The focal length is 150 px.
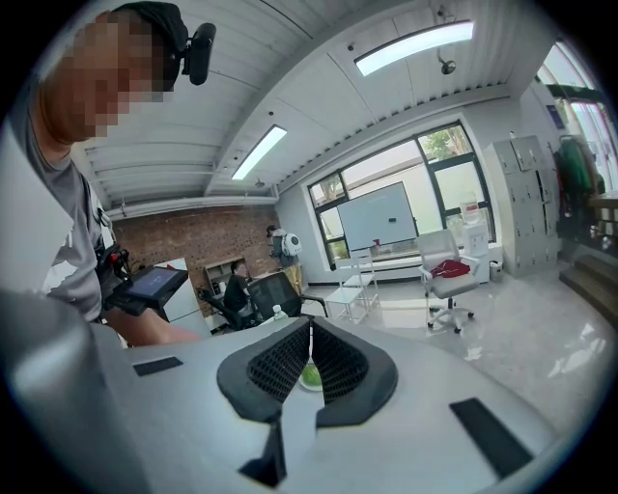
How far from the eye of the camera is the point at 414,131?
70.56 inches

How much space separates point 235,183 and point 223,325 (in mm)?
2929

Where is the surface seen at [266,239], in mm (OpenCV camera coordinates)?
(-1105, -229, 3723)

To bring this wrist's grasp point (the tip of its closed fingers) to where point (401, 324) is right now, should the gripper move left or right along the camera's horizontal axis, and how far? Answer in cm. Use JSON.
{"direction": "right", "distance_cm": 106.7}

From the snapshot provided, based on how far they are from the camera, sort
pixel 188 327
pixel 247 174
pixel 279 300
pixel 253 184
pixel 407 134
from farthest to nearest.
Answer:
pixel 253 184, pixel 247 174, pixel 407 134, pixel 188 327, pixel 279 300

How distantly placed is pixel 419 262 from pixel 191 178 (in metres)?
4.091

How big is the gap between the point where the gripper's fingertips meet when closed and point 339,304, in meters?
2.472

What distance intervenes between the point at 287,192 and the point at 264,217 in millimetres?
906

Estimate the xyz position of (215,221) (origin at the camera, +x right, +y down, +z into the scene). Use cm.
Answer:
(-199.5, -58.0, 278.5)

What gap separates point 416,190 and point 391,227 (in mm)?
949

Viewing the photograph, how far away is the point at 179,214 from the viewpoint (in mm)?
2226

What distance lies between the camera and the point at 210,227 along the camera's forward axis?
2679 millimetres

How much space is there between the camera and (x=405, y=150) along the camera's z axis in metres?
2.086

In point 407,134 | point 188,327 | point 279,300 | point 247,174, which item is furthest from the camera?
point 247,174

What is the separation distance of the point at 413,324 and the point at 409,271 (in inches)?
45.50

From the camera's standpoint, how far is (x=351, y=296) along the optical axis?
1.674 meters

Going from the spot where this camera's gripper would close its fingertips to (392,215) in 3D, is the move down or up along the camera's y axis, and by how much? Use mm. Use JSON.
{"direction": "up", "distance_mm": 554}

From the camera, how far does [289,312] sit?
56.57 inches

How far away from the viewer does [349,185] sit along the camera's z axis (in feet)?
9.696

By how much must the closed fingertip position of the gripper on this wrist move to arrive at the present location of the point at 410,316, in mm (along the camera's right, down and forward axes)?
(1236, 777, 1361)

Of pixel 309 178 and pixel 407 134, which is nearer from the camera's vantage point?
pixel 407 134

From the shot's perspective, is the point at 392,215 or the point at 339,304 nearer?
the point at 392,215

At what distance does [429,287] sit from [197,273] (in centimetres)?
347.2

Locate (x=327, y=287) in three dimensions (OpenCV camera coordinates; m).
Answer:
(0.452, 0.944, 3.491)

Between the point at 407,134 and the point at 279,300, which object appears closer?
the point at 279,300

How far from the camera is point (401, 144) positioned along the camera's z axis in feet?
6.803

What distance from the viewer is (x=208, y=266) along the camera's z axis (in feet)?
7.904
